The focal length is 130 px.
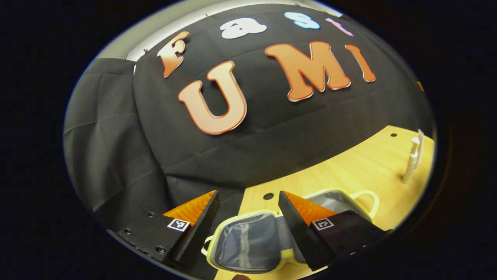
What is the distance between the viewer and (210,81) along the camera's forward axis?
18.96 inches

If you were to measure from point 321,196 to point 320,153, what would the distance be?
324mm

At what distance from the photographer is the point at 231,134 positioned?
1.842ft

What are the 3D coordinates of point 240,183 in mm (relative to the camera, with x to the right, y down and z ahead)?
(-38, 268, 667)

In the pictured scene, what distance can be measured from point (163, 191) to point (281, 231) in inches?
24.91

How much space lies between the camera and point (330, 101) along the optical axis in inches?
19.49

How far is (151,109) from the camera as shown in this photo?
1.693 feet

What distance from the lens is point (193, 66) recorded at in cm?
45.5

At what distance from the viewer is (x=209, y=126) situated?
539 mm

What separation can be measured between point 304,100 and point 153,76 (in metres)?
0.846

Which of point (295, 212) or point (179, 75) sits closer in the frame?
point (295, 212)

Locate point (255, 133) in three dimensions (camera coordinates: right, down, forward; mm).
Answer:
(36, -42, 554)

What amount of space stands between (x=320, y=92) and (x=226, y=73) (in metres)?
0.449

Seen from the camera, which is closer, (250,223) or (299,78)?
(250,223)

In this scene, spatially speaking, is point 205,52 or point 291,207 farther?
point 205,52

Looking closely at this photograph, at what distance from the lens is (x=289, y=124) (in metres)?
0.536

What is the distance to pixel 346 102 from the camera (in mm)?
492
